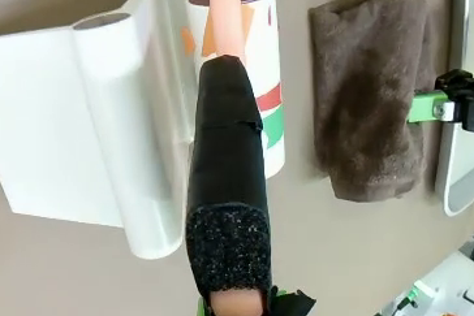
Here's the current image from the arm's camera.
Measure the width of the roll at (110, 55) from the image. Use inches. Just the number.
1

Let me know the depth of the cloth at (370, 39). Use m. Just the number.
0.35

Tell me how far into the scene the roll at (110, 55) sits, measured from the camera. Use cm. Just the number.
16

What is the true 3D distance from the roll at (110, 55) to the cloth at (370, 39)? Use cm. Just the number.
25

